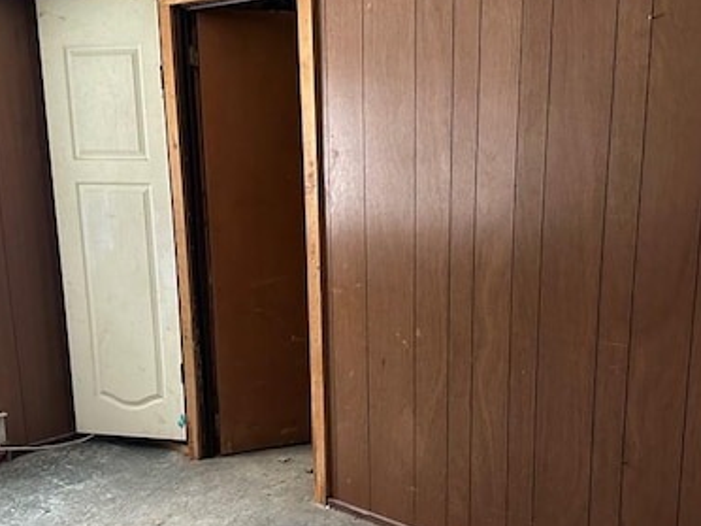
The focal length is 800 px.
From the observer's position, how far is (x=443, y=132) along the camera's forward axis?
2.75 metres

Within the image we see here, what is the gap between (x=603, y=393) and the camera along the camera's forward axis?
2.45 meters

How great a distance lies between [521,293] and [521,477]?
0.64m

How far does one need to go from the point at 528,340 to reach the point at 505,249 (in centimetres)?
31

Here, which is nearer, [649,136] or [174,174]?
[649,136]

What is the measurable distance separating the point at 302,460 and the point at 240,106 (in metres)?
1.69

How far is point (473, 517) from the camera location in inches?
112

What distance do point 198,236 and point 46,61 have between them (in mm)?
1078

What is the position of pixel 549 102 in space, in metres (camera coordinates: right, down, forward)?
(0.60, -0.48, 2.48)

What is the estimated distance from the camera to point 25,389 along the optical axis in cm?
397

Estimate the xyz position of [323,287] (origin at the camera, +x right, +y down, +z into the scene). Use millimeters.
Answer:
(-108, 101, 3227)

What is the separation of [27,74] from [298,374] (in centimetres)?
191

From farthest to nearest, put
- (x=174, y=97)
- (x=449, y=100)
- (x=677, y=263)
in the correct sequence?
1. (x=174, y=97)
2. (x=449, y=100)
3. (x=677, y=263)

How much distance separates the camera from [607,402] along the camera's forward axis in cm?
245

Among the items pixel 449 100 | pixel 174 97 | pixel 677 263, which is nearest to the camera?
pixel 677 263

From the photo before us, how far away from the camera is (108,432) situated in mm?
4058

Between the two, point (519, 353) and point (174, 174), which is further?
point (174, 174)

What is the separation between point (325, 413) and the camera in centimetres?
329

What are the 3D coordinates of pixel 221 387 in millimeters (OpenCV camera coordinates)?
(-626, 606, 3883)

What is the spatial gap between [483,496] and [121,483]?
5.65 feet

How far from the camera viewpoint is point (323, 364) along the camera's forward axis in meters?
3.28

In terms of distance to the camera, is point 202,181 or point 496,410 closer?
point 496,410

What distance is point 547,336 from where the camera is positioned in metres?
2.57
